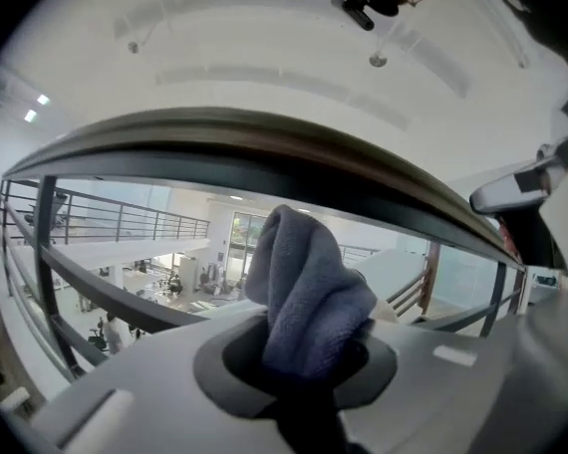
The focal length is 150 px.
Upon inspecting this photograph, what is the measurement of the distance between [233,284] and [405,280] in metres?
6.24

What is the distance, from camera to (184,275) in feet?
18.96

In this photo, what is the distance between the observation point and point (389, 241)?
8.248 ft

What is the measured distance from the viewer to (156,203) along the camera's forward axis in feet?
12.13

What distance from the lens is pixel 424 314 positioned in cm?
135.7

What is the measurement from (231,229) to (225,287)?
253.7cm

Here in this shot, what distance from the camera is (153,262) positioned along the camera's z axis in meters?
5.51

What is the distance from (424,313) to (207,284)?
7089mm

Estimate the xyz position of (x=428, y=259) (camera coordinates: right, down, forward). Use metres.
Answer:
(1.953, 0.414, 1.500)

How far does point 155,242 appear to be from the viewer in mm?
3099

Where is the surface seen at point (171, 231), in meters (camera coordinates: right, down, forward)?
(-3.410, 0.097, 4.044)

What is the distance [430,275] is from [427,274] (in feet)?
0.14

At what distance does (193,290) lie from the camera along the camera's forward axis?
5.82 m

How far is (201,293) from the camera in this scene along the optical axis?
5901mm

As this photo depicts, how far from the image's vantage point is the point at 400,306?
1413 mm

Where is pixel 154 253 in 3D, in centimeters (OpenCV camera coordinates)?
(-315.1, 59.6, 304.1)

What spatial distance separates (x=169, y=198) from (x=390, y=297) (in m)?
5.28

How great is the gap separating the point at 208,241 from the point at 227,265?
130.5 cm
